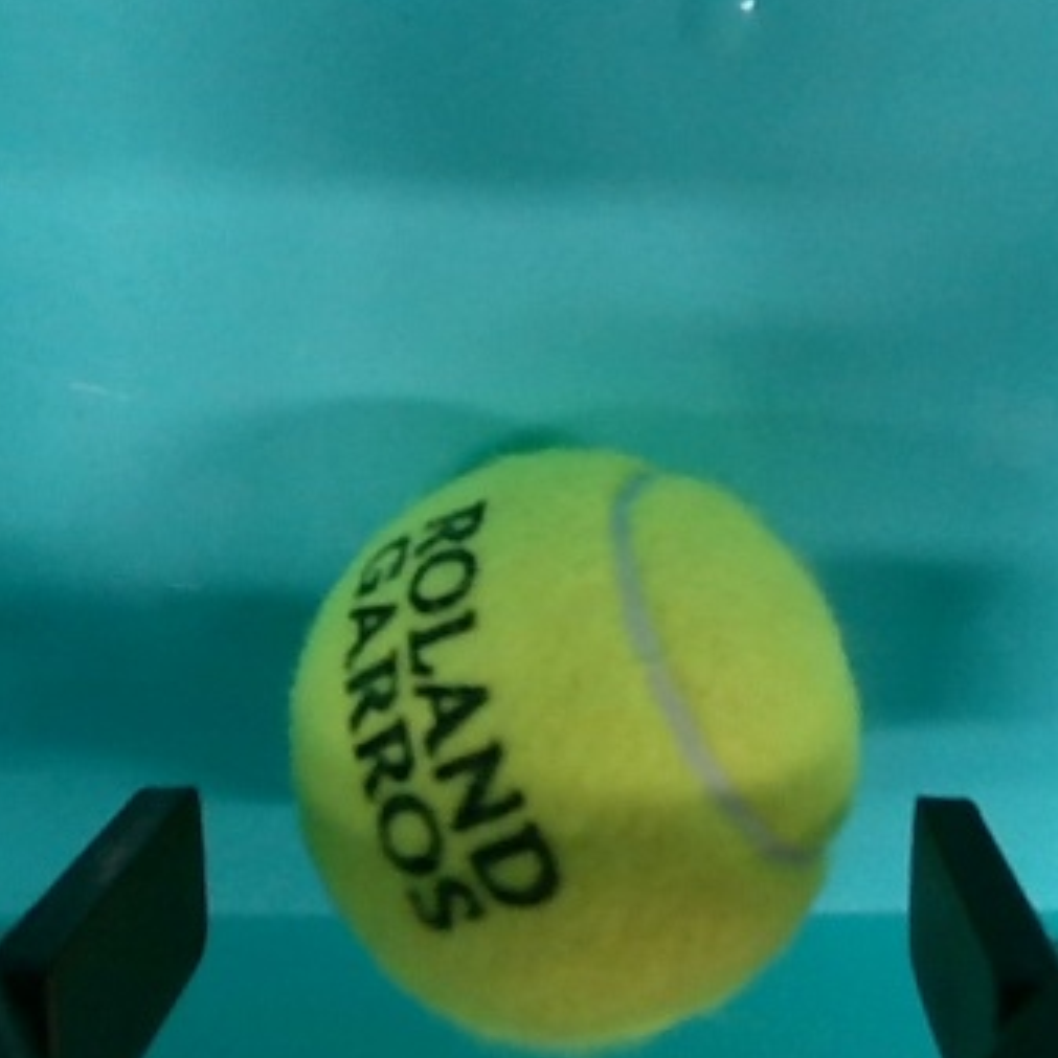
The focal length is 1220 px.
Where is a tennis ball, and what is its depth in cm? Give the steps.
Position in the image: (572, 695)
Opposite edges: (448, 488), (709, 1010)
Apparent span = √((709 − 448)² + (1010 − 488)²) = 584 px
True span ≈ 6.5 cm
Distance from the camera = focal length × true span / apparent span = 1220 × 6.5 / 584 = 13.6 cm
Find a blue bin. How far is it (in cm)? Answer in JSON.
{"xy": [1012, 98], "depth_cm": 15.7}
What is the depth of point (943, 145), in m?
0.158
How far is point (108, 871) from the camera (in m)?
0.127
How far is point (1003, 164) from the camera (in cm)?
16.0
